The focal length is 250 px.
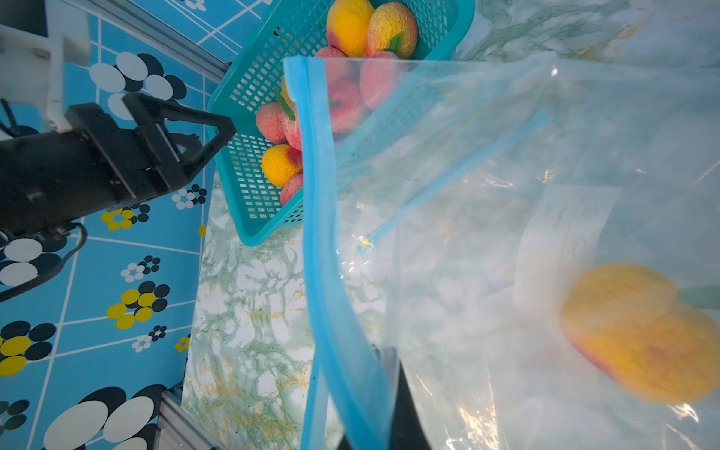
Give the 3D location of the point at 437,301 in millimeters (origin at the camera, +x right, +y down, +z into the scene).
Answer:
(72, 87, 289)

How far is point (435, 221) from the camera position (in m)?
0.302

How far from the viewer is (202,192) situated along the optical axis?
615 mm

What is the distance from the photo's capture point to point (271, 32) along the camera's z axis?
37.4cm

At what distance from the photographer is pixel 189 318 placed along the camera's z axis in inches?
23.77

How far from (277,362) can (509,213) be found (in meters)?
0.398

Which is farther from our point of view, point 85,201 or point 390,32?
point 390,32

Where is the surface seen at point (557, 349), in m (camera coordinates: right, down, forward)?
(0.171, 0.113, 0.235)

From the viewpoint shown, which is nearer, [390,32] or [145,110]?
[145,110]

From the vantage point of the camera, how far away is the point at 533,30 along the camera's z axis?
28.3 centimetres

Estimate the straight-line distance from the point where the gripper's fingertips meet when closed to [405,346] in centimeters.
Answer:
22.7

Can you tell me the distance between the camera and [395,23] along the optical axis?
0.303 m

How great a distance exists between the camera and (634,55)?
0.776ft

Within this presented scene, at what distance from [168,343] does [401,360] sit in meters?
0.583

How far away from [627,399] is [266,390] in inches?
17.84

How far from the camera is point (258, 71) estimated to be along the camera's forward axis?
0.408m

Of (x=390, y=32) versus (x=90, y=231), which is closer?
(x=390, y=32)

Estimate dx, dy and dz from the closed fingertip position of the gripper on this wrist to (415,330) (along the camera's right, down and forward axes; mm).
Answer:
(49, 70, 201)

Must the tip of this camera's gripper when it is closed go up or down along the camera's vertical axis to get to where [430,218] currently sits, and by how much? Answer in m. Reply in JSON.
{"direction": "up", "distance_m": 0.053}

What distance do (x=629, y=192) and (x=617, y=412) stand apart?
177 millimetres

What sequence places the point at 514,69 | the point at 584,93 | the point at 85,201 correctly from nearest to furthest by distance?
the point at 85,201 → the point at 584,93 → the point at 514,69

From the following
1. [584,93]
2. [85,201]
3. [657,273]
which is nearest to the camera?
[85,201]

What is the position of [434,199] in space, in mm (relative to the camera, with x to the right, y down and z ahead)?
(73, -24, 305)

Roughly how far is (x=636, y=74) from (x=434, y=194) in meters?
0.210

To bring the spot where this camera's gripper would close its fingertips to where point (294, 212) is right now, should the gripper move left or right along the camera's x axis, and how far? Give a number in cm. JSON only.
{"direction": "left", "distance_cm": 10.5}

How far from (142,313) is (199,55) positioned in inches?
21.35

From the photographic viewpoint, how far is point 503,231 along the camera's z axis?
0.270 metres
